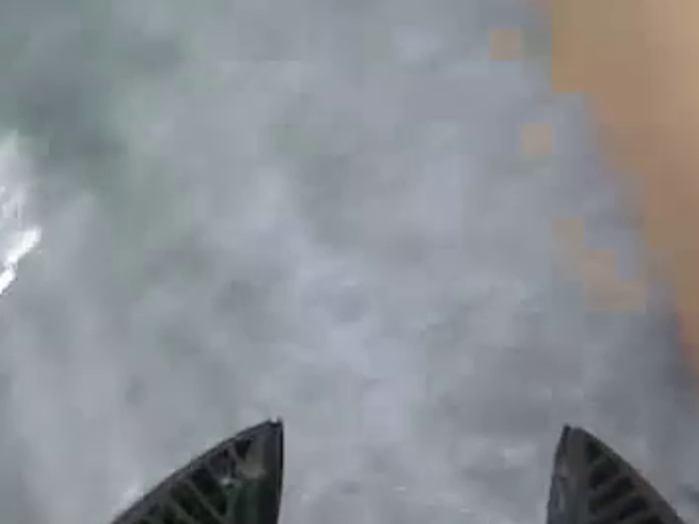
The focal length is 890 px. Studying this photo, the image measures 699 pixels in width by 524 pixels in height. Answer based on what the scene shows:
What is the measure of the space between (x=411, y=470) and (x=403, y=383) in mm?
26

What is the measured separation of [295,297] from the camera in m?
0.234

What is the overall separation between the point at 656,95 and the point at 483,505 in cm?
12.2

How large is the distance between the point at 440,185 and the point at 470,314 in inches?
1.42

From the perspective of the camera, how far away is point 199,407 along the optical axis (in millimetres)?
237

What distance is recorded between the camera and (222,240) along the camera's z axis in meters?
0.230

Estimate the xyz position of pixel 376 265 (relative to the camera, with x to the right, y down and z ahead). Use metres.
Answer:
(0.007, 0.001, 0.235)

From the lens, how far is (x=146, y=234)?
0.228 metres

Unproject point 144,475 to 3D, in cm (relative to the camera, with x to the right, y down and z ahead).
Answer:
(-5.5, 5.8, 23.8)

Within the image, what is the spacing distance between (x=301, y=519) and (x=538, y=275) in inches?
3.70

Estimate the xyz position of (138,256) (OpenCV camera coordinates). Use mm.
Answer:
(-54, -1, 228)

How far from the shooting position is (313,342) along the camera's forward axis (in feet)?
0.777

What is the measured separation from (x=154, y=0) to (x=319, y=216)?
0.066 meters

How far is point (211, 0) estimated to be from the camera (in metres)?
0.222

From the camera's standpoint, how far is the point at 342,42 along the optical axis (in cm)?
22.7

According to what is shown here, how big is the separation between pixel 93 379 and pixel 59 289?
25mm

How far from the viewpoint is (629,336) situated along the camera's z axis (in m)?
0.248

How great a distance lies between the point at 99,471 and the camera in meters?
0.237
